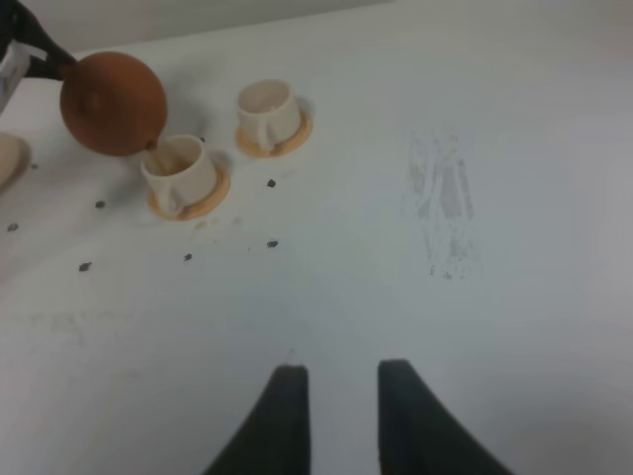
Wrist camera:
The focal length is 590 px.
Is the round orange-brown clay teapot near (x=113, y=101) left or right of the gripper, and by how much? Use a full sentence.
Taken left-right from the claw, the round orange-brown clay teapot near (x=113, y=101) is located 0.158 meters left.

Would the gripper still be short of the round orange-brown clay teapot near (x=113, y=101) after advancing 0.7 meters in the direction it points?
no

